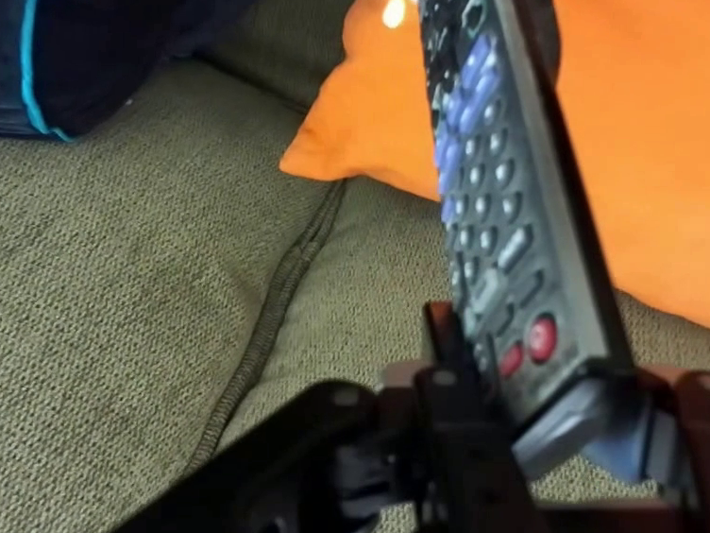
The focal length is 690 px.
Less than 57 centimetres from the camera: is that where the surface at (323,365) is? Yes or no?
Yes.

